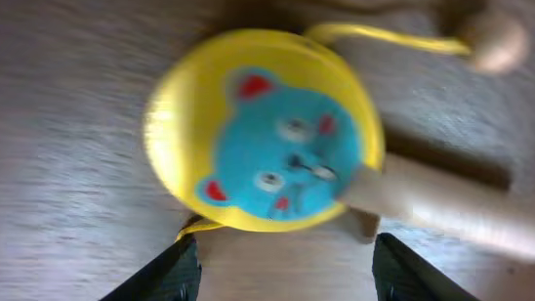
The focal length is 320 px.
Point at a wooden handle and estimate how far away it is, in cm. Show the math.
Position in the image: (421, 195)
Edges: (445, 232), (461, 178)
Size in pixels = √((461 − 445)² + (232 − 178)²) = 56 px
Actual size ≈ 1.5 cm
Depth = focal length × actual size / size in pixels = 320 × 1.5 / 56 = 8.6 cm
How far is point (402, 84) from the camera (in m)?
0.075
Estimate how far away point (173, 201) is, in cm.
8.8
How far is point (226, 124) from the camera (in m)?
0.064
